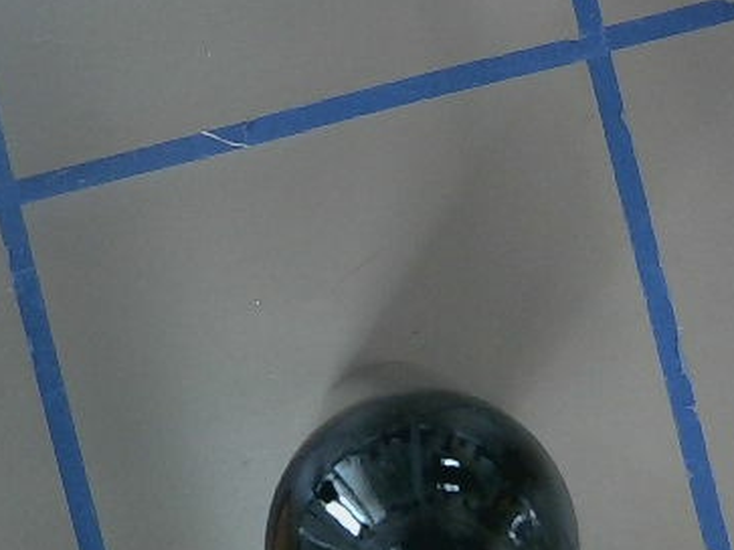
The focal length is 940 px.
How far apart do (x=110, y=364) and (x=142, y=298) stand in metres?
0.030

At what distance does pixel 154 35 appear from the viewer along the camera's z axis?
1.245ft

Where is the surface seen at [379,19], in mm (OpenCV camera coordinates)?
(5, -102, 378)

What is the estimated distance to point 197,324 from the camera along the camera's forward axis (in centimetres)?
37.7

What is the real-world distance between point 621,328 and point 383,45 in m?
0.148

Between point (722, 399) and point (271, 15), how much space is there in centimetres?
23.6

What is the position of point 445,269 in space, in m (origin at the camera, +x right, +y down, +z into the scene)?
(0.032, -0.002, 0.376)

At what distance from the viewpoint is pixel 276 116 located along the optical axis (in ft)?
1.240

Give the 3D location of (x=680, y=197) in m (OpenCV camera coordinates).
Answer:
(0.125, -0.031, 0.374)

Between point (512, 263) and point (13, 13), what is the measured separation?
223mm

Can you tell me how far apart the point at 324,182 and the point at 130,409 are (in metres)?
0.119

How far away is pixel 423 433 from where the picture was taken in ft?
0.698

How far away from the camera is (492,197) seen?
14.79 inches

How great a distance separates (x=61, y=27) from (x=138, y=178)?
0.068m

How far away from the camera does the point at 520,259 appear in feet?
1.231

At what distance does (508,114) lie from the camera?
37.6 centimetres

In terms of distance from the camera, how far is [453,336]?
1.230 ft

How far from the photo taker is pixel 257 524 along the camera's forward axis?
1.230 feet
